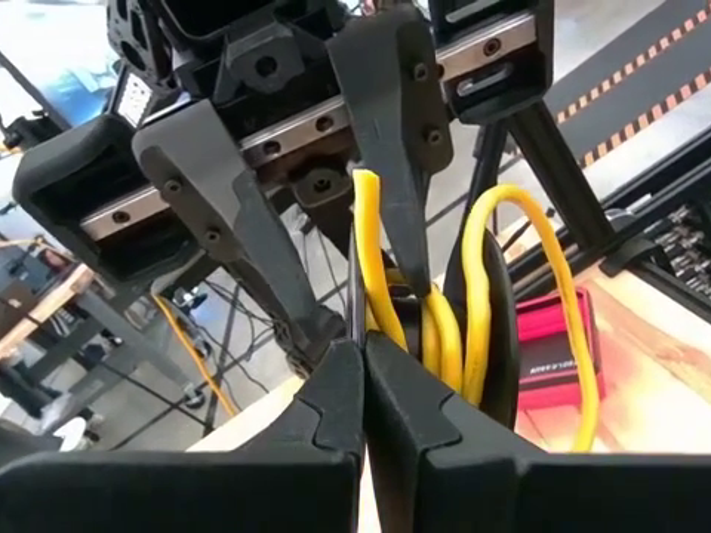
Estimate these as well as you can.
Comparing pixel (113,323) with pixel (145,132), the nearer to the camera is pixel (145,132).
Between pixel (166,122) and pixel (670,39), the object deeper in the scene is pixel (670,39).
Pixel (585,138) lies at a distance from pixel (608,22) of about 130 centimetres.
Pixel (440,157) is at a depth of 17 centimetres.
Pixel (440,157) and pixel (166,122) are 9 centimetres apart.
